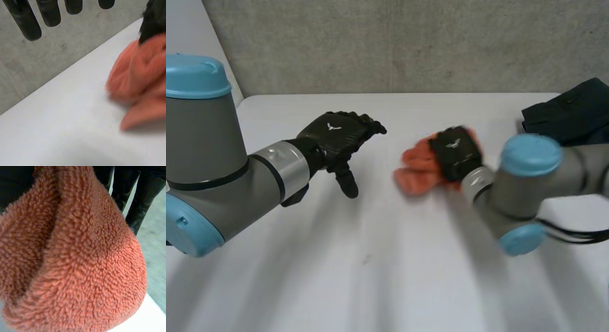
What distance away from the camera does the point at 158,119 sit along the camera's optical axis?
1.056 ft

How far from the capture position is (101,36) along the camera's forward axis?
844mm

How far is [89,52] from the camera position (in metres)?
0.821

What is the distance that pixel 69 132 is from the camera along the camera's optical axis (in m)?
0.407

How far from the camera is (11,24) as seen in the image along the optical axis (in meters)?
0.649

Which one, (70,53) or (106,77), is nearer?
(106,77)

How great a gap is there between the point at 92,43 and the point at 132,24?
0.219 meters

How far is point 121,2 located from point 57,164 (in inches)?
29.87

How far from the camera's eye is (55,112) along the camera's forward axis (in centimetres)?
50.6

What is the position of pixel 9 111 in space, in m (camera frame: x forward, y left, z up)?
(0.651, 0.217, -0.085)

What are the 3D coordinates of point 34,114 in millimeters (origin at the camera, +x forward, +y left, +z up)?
(553, 123, -81)

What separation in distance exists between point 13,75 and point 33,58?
8.2 cm

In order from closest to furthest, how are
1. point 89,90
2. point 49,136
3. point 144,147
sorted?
1. point 144,147
2. point 49,136
3. point 89,90

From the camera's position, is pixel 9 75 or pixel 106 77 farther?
pixel 9 75

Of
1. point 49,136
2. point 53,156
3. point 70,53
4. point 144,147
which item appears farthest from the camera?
point 70,53

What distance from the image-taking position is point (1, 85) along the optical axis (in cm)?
65.4

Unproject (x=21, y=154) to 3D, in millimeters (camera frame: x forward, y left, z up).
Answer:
(421, 118, -140)

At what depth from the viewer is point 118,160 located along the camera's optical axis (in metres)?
0.290

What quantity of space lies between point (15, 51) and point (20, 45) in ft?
0.080

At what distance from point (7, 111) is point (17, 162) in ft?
0.923

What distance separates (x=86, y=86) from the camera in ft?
1.821

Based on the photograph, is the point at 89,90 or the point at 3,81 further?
the point at 3,81

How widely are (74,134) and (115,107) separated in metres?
0.095
